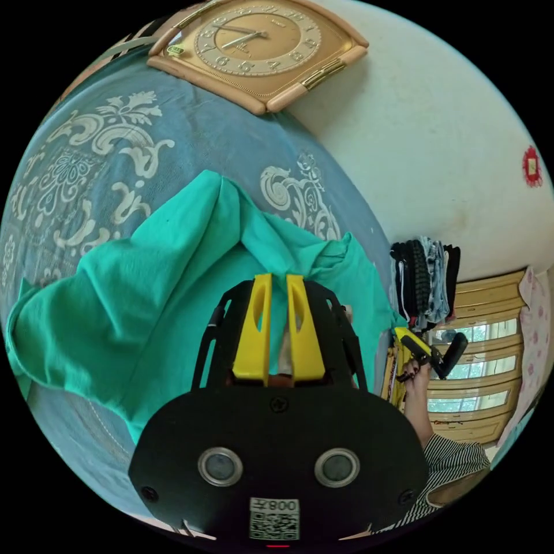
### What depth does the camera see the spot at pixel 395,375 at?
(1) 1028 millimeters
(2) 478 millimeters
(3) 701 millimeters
2

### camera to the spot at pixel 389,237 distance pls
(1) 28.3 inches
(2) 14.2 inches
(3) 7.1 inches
1

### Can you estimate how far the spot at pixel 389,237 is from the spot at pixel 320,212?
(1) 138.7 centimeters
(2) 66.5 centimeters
2

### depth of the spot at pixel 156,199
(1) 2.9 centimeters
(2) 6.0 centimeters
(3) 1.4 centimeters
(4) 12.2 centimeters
4

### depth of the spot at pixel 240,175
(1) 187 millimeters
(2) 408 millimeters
1

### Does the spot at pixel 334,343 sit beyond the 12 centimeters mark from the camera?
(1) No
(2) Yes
1

